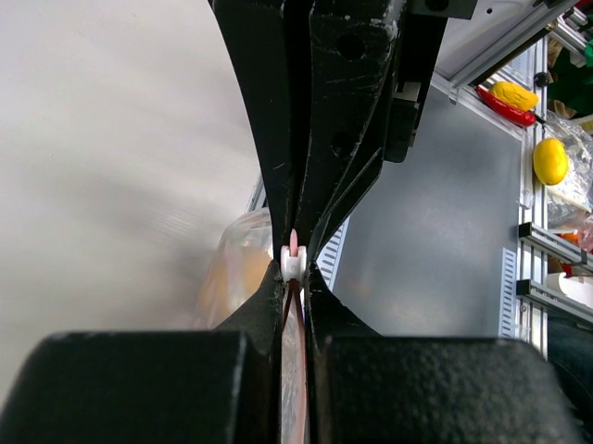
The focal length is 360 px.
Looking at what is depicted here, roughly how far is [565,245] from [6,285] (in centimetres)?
95.3

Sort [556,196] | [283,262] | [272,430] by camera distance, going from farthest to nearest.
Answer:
[556,196] > [283,262] > [272,430]

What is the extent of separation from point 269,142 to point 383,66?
0.048 m

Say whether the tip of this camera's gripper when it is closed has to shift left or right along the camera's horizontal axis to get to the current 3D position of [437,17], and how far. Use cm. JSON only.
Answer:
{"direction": "right", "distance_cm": 4.8}

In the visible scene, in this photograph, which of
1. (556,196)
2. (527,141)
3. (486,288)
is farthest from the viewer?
(556,196)

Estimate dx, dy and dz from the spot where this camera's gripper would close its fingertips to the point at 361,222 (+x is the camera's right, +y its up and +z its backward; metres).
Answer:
(0.103, 0.021, -0.439)

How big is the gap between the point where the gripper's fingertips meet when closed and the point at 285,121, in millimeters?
59

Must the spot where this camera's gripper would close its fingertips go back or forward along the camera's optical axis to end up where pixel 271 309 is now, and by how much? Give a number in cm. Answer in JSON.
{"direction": "back", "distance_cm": 5.5}

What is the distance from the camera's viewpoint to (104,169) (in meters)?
0.452

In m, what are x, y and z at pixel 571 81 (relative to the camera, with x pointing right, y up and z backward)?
(0.886, 0.467, -1.169)

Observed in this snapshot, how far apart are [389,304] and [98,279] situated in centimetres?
40.8

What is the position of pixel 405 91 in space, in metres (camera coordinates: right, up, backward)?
(0.041, 0.052, -0.139)

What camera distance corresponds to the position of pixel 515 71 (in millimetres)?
902

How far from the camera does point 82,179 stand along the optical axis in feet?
1.439

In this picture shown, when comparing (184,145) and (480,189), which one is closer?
(184,145)

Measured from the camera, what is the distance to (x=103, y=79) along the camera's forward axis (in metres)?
0.482

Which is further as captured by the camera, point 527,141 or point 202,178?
point 527,141

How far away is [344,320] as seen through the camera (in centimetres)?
8.7

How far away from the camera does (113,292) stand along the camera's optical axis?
16.54 inches

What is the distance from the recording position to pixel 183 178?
491mm

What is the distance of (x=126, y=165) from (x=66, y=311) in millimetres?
189

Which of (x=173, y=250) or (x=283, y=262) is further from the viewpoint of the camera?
(x=173, y=250)

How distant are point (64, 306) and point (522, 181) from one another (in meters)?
0.868

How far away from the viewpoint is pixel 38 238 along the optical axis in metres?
0.404

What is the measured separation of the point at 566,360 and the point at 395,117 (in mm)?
946

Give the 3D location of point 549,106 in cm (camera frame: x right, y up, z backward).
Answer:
(80.5, 38.0, -115.2)

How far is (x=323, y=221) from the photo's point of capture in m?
0.149
